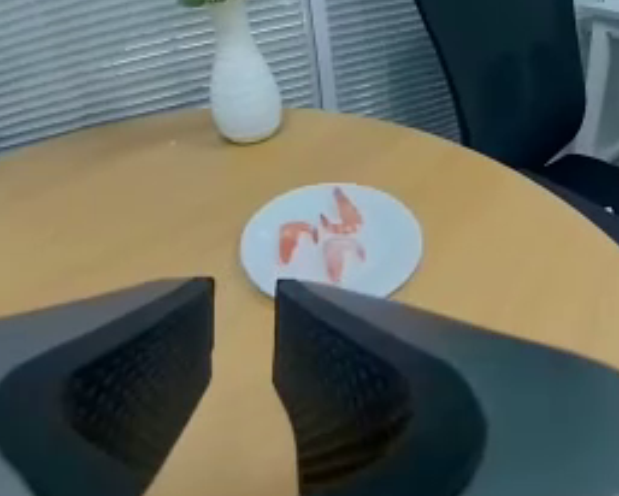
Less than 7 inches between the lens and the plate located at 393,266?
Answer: no
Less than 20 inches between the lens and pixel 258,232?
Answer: yes
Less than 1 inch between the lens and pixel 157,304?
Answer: no
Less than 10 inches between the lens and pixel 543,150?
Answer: no
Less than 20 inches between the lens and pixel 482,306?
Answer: yes
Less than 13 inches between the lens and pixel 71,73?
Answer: no
